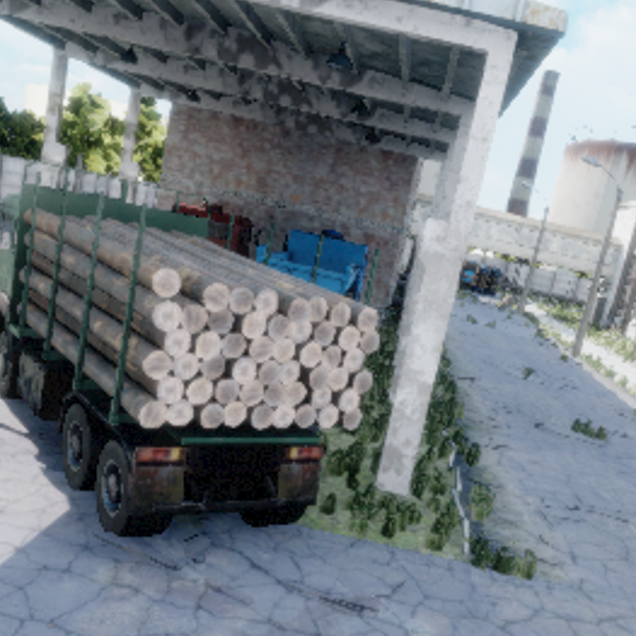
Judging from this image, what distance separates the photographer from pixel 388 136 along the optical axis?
32745 millimetres

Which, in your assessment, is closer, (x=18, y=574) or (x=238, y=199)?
(x=18, y=574)

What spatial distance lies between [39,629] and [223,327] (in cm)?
381

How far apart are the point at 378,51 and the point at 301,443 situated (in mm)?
10906

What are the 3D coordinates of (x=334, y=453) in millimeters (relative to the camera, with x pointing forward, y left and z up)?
(14444, -361, -2628)

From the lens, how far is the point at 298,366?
32.6ft

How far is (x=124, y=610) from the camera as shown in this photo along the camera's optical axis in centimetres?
828

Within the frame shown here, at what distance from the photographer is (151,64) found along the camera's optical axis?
26.6 meters

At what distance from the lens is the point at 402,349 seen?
2050 centimetres

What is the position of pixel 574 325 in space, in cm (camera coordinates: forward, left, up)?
(6101, -2069, -85)

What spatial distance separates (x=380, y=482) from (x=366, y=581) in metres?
3.91

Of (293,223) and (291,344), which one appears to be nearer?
(291,344)

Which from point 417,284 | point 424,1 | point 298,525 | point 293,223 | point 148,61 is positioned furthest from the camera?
point 293,223

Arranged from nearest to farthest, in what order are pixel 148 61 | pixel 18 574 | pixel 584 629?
pixel 18 574
pixel 584 629
pixel 148 61

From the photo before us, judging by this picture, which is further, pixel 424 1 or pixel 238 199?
pixel 238 199

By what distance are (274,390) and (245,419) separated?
20.4 inches

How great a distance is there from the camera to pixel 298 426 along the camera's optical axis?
1066cm

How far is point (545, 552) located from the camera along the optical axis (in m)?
12.1

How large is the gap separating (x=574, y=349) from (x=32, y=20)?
30.3 m

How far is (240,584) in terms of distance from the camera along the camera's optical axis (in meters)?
9.33

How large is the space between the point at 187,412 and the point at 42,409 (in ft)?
12.7

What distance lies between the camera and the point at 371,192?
33787 millimetres

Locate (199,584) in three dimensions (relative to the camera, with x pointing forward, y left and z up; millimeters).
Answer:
(9154, 1412, -3256)
